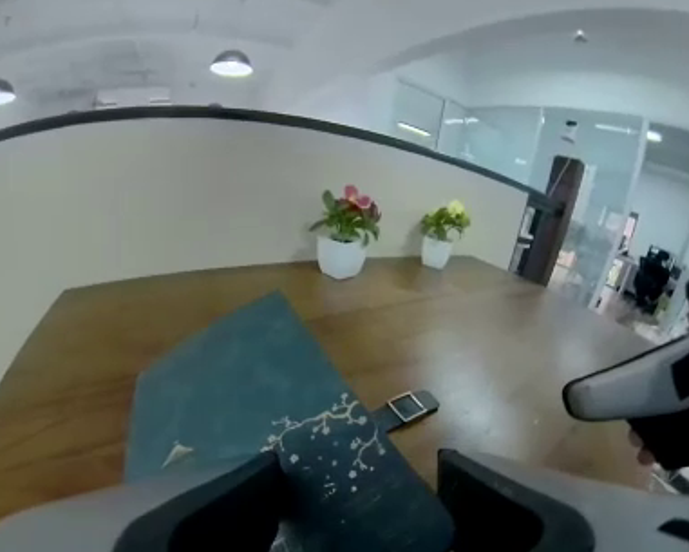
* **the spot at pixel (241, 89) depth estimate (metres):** 4.42
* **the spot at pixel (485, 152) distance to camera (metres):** 3.63
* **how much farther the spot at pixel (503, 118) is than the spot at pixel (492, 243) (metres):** 2.48
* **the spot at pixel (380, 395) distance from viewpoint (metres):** 0.22
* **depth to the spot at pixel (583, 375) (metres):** 0.26
